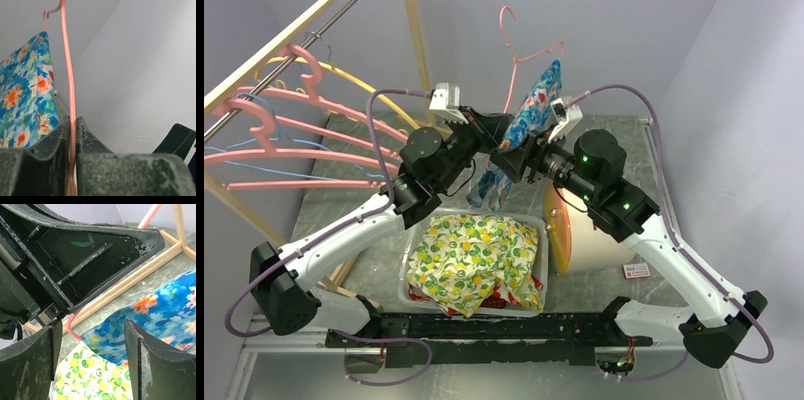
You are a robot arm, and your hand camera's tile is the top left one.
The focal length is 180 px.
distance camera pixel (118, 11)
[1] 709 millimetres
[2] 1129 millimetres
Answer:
[1] 709 millimetres
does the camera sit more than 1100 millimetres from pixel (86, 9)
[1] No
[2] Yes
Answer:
[1] No
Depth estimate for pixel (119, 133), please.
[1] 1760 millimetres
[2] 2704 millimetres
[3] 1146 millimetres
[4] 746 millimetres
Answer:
[4] 746 millimetres
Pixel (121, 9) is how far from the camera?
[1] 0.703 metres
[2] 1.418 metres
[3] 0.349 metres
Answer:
[1] 0.703 metres
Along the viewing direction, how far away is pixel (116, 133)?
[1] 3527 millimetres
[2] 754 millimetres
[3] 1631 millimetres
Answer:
[2] 754 millimetres
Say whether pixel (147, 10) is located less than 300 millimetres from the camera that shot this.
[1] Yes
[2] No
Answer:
[2] No
